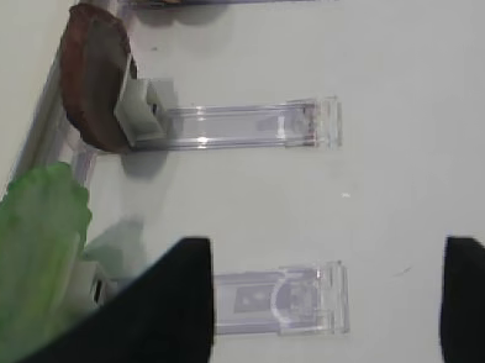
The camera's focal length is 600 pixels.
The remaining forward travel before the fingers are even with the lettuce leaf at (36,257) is 13.7 centimeters.
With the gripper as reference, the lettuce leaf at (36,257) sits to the left.
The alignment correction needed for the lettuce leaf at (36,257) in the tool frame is 13.2 centimeters to the left and 7.9 centimeters down.
